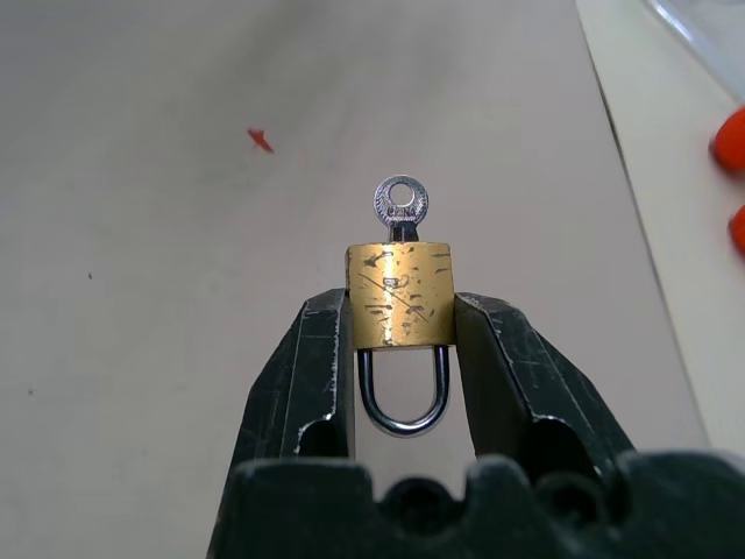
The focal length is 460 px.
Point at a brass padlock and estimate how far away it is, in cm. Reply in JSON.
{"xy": [399, 278], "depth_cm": 10.1}
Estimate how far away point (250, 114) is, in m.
0.214
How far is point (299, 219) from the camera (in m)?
0.201
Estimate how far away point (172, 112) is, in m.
0.203
